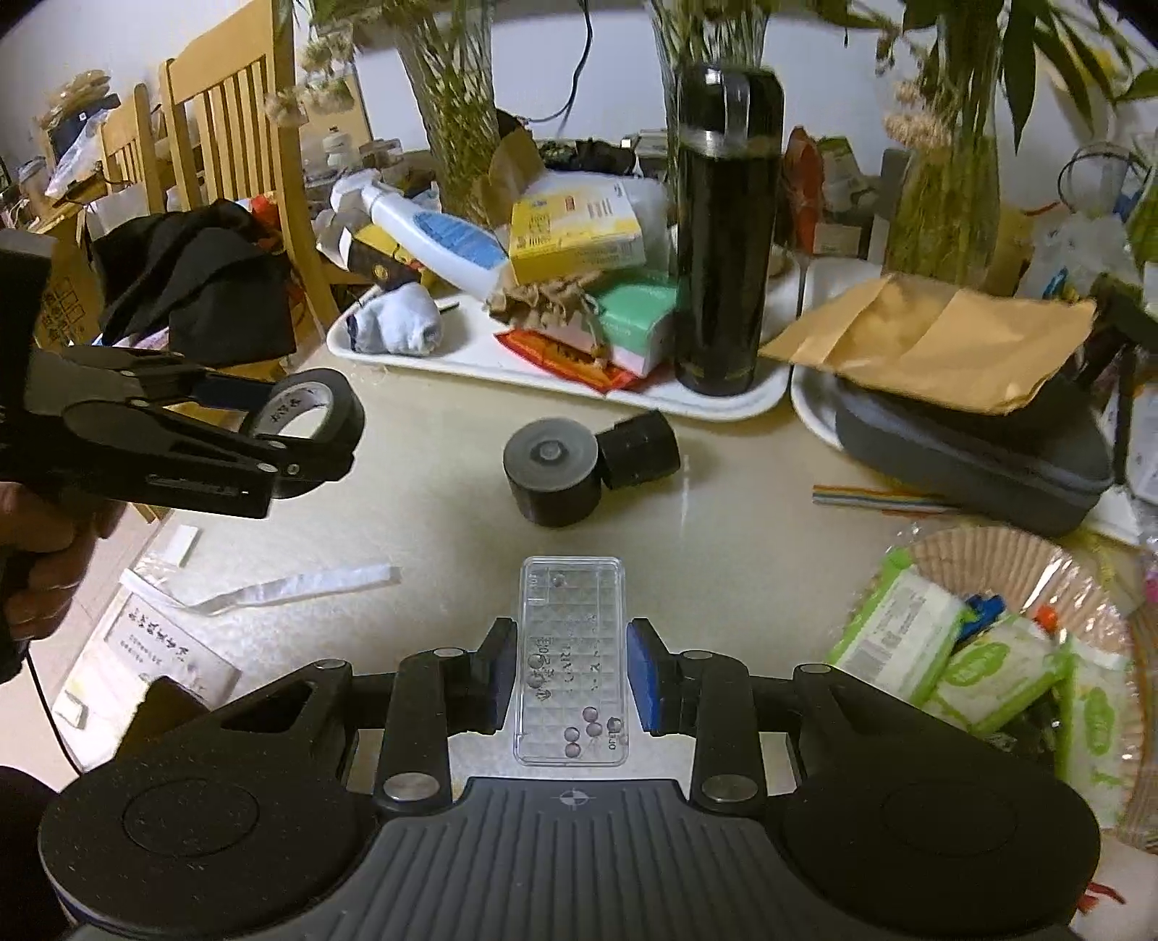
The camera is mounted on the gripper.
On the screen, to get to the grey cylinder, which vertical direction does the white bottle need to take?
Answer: down
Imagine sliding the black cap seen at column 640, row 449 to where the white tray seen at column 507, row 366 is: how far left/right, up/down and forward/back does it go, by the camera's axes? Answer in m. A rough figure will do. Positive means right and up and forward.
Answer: (-0.10, 0.08, 0.11)
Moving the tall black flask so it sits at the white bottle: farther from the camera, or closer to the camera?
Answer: farther
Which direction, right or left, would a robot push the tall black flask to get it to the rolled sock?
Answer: left
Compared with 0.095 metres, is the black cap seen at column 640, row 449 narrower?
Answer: yes
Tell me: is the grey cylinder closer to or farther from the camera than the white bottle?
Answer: closer
